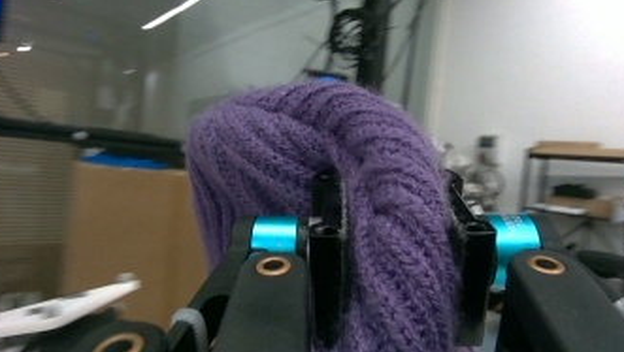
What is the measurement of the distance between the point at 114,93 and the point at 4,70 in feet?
1.654

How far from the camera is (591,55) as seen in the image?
2819 millimetres

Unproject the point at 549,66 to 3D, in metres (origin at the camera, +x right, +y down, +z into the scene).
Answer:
(1.831, -0.843, 3.036)

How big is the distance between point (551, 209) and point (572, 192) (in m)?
0.214

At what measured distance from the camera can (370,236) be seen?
0.082 m

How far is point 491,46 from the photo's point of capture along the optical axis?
11.108 ft

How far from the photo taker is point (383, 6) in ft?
4.463

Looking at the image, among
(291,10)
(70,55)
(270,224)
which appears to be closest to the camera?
(270,224)

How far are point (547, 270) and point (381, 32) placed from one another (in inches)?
55.47

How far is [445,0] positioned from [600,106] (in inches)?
67.73

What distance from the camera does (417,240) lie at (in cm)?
8.0

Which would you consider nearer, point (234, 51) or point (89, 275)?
point (89, 275)

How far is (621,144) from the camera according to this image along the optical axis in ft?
8.706

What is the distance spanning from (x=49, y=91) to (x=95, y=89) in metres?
0.218

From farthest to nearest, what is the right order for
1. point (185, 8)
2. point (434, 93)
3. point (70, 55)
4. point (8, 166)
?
1. point (434, 93)
2. point (185, 8)
3. point (70, 55)
4. point (8, 166)

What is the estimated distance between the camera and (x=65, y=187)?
1.972 meters

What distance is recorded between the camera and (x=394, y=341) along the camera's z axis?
72 millimetres

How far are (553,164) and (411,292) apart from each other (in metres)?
3.518

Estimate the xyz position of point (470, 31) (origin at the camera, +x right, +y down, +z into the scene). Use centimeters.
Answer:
(139.4, -127.5, 352.6)

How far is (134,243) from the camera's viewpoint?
1713mm

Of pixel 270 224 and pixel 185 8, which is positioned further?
pixel 185 8

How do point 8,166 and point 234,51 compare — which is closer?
point 8,166

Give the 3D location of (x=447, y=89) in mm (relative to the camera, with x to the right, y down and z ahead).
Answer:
(1237, -788, 3661)
